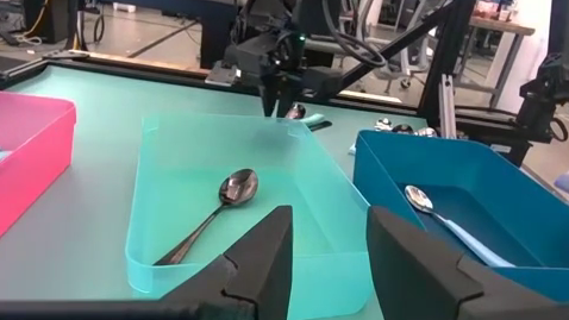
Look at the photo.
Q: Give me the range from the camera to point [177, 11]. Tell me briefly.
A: From where the picture was taken, point [177, 11] is about 40in away.
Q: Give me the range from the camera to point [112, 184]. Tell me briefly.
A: From where the picture was taken, point [112, 184] is about 16in away.
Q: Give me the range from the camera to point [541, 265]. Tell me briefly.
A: From where the picture was taken, point [541, 265] is about 16in away.
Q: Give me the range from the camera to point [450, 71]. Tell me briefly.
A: From where the picture was taken, point [450, 71] is about 28in away.
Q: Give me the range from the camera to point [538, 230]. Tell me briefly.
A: From where the picture was taken, point [538, 230] is about 16in away.
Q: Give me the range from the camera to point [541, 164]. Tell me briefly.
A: From where the picture was taken, point [541, 164] is about 102in away.
